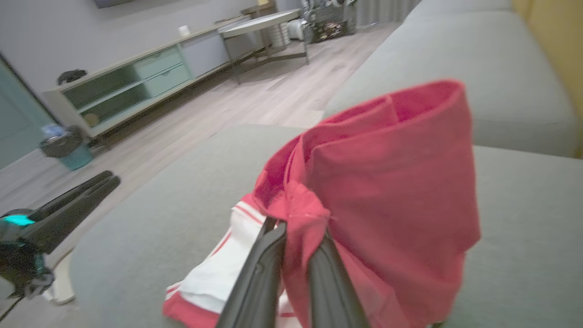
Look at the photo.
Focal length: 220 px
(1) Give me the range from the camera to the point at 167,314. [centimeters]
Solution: 25.2 centimeters
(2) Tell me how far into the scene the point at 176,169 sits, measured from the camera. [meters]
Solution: 0.505 meters
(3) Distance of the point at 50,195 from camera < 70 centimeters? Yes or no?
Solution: No
